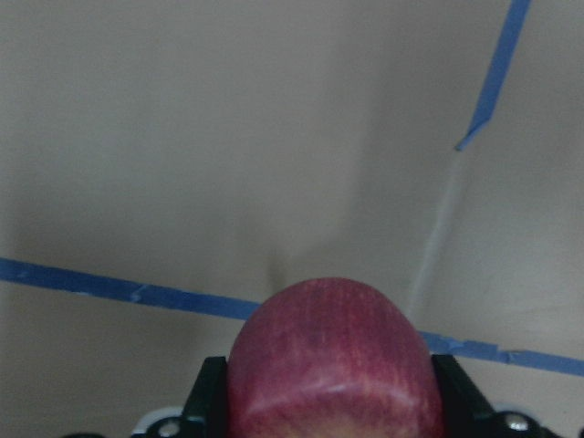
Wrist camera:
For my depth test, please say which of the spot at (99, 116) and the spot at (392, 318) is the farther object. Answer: spot at (99, 116)
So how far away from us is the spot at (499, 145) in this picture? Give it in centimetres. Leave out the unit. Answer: 21.2
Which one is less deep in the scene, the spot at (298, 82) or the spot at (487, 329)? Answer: spot at (298, 82)
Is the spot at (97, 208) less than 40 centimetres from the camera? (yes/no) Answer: Yes.
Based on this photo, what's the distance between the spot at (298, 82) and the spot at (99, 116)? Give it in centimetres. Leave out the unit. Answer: 8.7
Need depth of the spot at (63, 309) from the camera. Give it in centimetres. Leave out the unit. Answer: 19.0
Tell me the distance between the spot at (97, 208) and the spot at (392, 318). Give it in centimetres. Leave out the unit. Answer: 13.4
